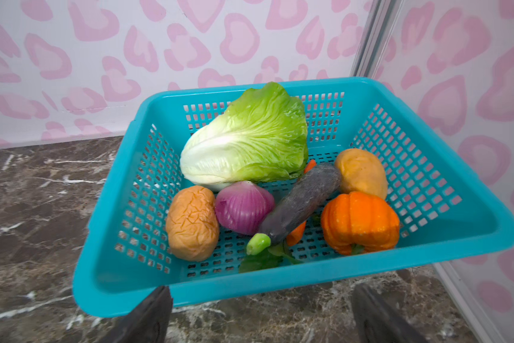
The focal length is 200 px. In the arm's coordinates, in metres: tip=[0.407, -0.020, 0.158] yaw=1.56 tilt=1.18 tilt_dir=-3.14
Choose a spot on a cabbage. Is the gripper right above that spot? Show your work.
Cabbage: pixel (251, 145)
Spot straight below the gripper: (262, 334)
Error right in the picture ≈ -0.011 m
Error up in the picture ≈ 0.170 m
Picture right, in the arm's axes = (cos(yaw), sin(yaw)) = (cos(1.56), sin(1.56)) = (0.011, 1.000)
Picture up, in the arm's axes = (-sin(yaw), cos(yaw)) = (-1.000, 0.011)
Move = error right · picture right + error up · picture up = -0.011 · (0.011, 1.000) + 0.170 · (-1.000, 0.011) = (-0.170, -0.009) m
New position = tip + move = (0.407, -0.020) + (-0.170, -0.009) = (0.237, -0.029) m
Distance to move = √((-0.170)² + (-0.009)²) = 0.170 m
Lined up (within 0.02 m)? 0.170 ≥ 0.02, so no
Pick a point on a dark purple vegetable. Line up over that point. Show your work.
Dark purple vegetable: pixel (319, 183)
Spot straight below the gripper: (262, 334)
Error right in the picture ≈ 0.070 m
Error up in the picture ≈ 0.130 m
Picture right, in the arm's axes = (cos(yaw), sin(yaw)) = (cos(1.56), sin(1.56)) = (0.011, 1.000)
Picture up, in the arm's axes = (-sin(yaw), cos(yaw)) = (-1.000, 0.011)
Move = error right · picture right + error up · picture up = 0.070 · (0.011, 1.000) + 0.130 · (-1.000, 0.011) = (-0.129, 0.071) m
New position = tip + move = (0.407, -0.020) + (-0.129, 0.071) = (0.278, 0.051) m
Distance to move = √((-0.129)² + 0.071²) = 0.147 m
Lined up already (within 0.02 m)? 0.147 ≥ 0.02, so no
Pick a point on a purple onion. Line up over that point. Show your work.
Purple onion: pixel (245, 203)
Spot straight below the gripper: (262, 334)
Error right in the picture ≈ -0.017 m
Error up in the picture ≈ 0.104 m
Picture right, in the arm's axes = (cos(yaw), sin(yaw)) = (cos(1.56), sin(1.56)) = (0.011, 1.000)
Picture up, in the arm's axes = (-sin(yaw), cos(yaw)) = (-1.000, 0.011)
Move = error right · picture right + error up · picture up = -0.017 · (0.011, 1.000) + 0.104 · (-1.000, 0.011) = (-0.104, -0.016) m
New position = tip + move = (0.407, -0.020) + (-0.104, -0.016) = (0.303, -0.036) m
Distance to move = √((-0.104)² + (-0.016)²) = 0.105 m
Lined up already (within 0.02 m)? 0.105 ≥ 0.02, so no
